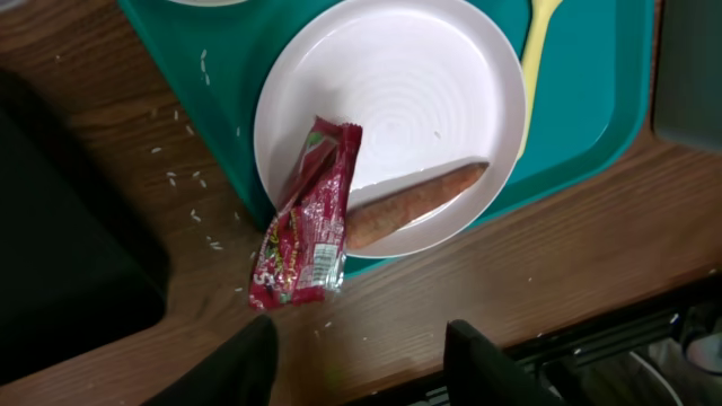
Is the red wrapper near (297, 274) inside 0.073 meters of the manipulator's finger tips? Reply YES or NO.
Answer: NO
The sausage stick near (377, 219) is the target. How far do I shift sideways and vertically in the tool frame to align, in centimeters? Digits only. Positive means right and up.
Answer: [1.2, -5.8]
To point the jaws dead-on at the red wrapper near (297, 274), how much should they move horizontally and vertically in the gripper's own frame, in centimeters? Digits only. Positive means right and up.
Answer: [-4.3, -7.9]
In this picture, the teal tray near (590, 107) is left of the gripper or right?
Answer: right
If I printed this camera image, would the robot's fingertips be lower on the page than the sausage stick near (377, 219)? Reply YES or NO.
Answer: YES
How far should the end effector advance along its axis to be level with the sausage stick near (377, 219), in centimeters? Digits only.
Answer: 16.9
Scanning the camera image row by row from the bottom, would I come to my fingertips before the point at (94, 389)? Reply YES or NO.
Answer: NO
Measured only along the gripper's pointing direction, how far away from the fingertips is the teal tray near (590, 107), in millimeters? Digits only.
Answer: 221
